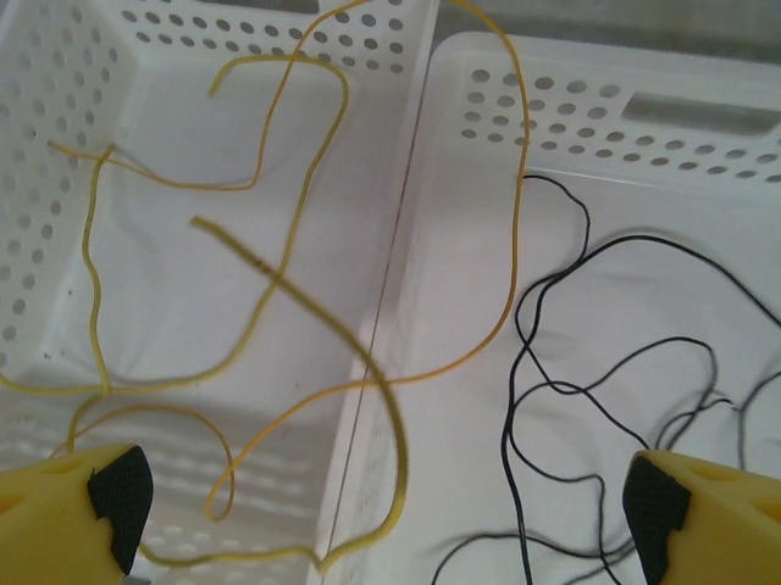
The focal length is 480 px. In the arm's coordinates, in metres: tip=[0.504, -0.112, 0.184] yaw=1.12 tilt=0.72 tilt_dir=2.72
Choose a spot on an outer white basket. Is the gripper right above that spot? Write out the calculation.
Outer white basket: pixel (95, 72)
Where the gripper would land: (391, 443)
Offset right in the image ≈ -0.177 m
Offset up in the image ≈ 0.212 m
Image right, in the arm's axes = (cos(yaw), sin(yaw)) = (cos(1.12), sin(1.12)) = (0.436, 0.900)
Image up, in the arm's axes = (-sin(yaw), cos(yaw)) = (-0.900, 0.436)
Move = offset right × image right + offset up × image up = -0.177 × (0.436, 0.900) + 0.212 × (-0.900, 0.436) = (-0.268, -0.067) m
Goal = tip + move = (0.504, -0.112) + (-0.268, -0.067) = (0.236, -0.179) m
Distance to move = √((-0.268)² + (-0.067)²) = 0.276 m
Lined up (within 0.02 m)? 0.276 ≥ 0.02, so no
